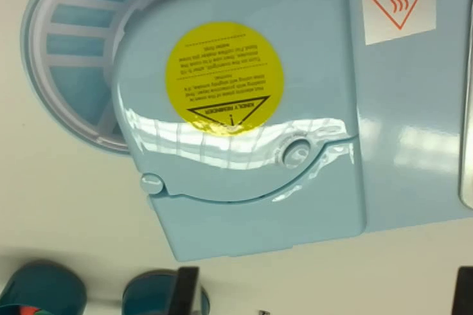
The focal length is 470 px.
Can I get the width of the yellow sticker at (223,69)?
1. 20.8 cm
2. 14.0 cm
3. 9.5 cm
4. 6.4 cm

4. 6.4 cm

